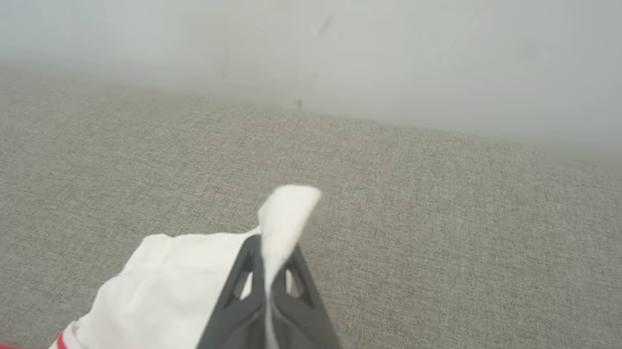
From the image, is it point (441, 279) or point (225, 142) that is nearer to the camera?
point (441, 279)

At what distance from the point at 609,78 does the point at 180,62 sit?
42.9 cm

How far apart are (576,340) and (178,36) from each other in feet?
1.504

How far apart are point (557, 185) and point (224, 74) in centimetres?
36.2

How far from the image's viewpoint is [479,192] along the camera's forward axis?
0.235 meters

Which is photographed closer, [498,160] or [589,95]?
[498,160]

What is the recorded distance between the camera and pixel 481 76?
1.339 feet

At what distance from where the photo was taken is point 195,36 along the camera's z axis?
0.467 metres

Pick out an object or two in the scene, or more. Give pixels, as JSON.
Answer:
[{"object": "white sleeve", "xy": [168, 311]}]

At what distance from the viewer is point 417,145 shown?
0.898 ft

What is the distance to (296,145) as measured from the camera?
0.275m

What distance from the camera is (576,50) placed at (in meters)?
0.373

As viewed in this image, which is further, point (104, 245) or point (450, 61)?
point (450, 61)

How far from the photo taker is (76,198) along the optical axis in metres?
0.236

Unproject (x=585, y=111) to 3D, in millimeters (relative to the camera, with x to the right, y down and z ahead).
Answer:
(253, -57, 398)

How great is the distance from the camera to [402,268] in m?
0.191

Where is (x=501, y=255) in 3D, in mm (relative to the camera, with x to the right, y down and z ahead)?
(91, 39, 197)

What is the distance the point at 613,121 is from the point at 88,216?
0.445m
